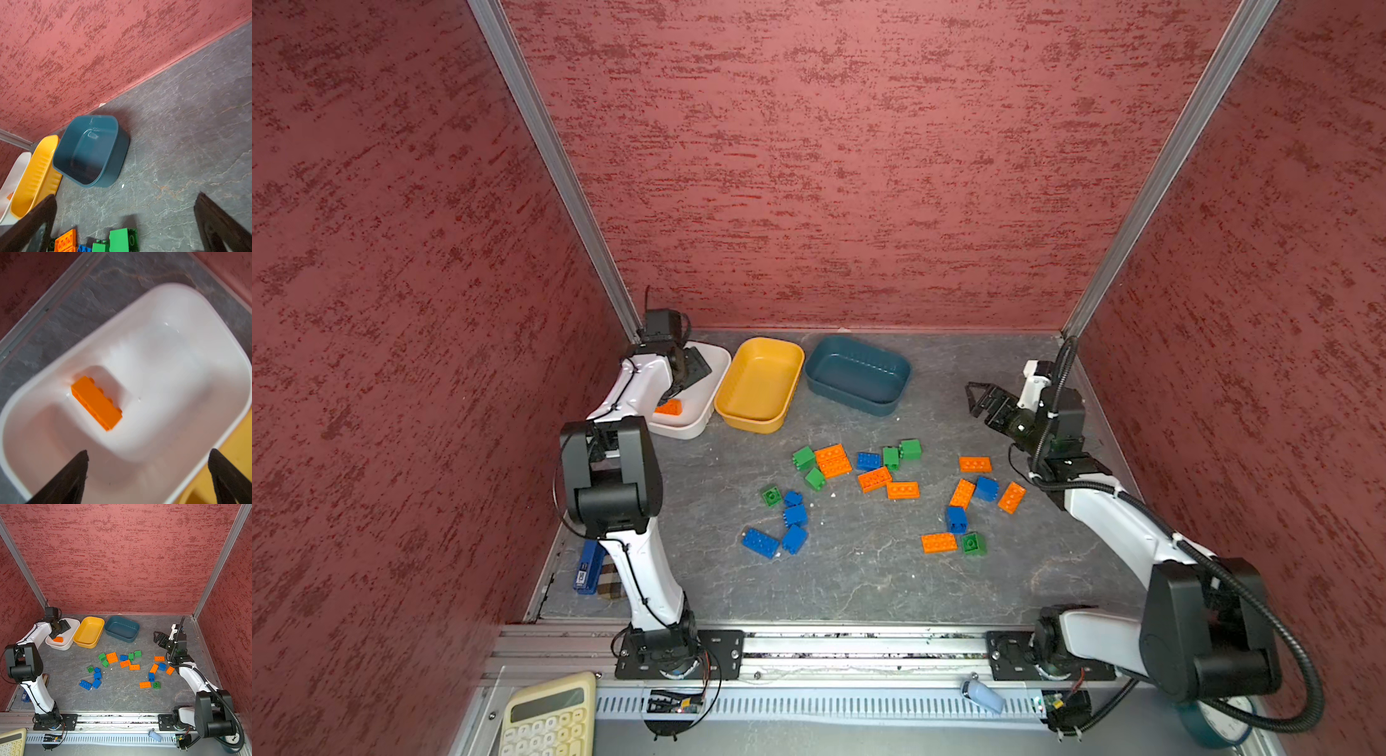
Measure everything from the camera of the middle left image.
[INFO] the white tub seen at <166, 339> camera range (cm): 20.4
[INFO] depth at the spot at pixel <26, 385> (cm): 13.7
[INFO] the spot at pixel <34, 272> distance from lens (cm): 22.8
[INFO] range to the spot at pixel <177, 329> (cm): 20.1
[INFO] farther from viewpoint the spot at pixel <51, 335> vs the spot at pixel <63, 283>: spot at pixel <63, 283>
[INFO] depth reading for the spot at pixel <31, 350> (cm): 20.5
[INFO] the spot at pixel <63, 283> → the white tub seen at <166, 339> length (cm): 20.4
